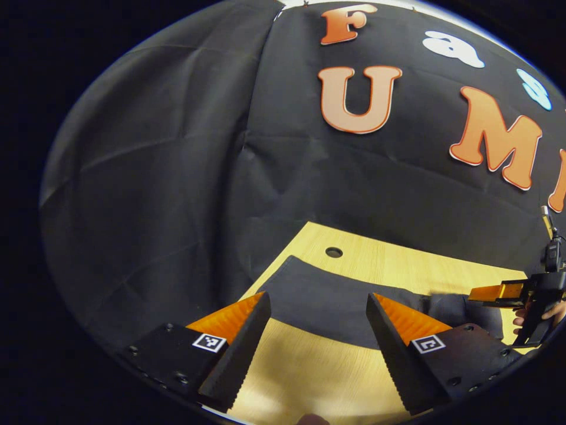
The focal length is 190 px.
[request] What is the Euclidean distance between the spot at [194, 332] and the spot at [421, 334]? I need it in inches.
[reply] Approximately 4.9 inches.
[request] Which is the more distant of the spot at [240, 317] and the spot at [194, 332]?
[reply] Probably the spot at [240, 317].
[request] distance the spot at [227, 316] and the spot at [224, 344]
I need it in inches.
[reply] Somewhere around 1.4 inches.
[request] Need the farther of the spot at [421, 334] and the spot at [252, 326] from the camera.
[reply] The spot at [252, 326] is further away.
[request] In terms of distance to the camera, which is greater: the spot at [227, 316] or the spot at [224, 344]?
[reply] It's the spot at [227, 316].
[request] how far between the spot at [240, 317] and the spot at [252, 326]
I need it in inches.
[reply] I get 0.4 inches.
